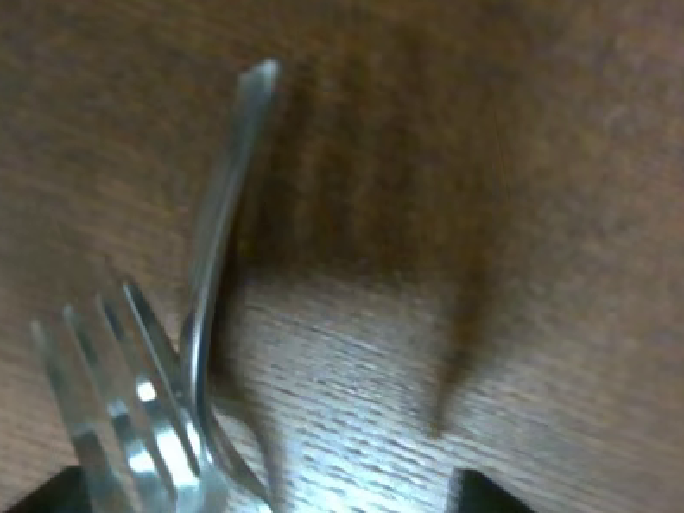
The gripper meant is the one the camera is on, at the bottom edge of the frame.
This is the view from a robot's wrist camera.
Q1. How far to the side of the end effector does the fork at (x=133, y=448) lie? (in cm)
A1. 2.5 cm left

